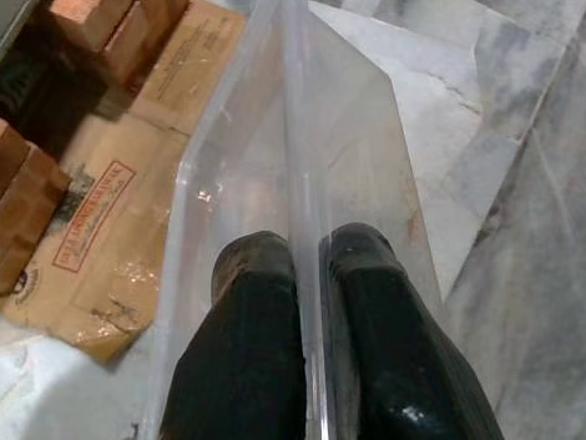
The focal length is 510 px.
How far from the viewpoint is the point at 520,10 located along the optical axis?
33.47 inches

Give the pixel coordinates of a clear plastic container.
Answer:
(292, 183)

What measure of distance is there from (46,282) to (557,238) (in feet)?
2.428

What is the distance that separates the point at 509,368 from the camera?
0.704m

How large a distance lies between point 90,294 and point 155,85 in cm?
33.4

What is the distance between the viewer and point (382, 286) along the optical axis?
0.237 feet

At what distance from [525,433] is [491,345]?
0.384 feet

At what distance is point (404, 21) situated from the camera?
834mm

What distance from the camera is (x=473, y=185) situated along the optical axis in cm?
76.8

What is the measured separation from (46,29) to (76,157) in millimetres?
185

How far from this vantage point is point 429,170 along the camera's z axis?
0.764 metres

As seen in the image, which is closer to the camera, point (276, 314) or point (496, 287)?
point (276, 314)

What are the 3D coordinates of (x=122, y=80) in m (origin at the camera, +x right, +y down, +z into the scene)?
(-0.254, -0.209, 0.736)

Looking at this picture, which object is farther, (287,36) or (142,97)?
(142,97)

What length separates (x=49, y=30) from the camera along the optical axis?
644mm

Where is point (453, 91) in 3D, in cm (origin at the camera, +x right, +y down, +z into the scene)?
(25.3, -20.3, 80.4)

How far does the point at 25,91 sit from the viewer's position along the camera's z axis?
2.497ft

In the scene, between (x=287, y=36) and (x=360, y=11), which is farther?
(x=360, y=11)
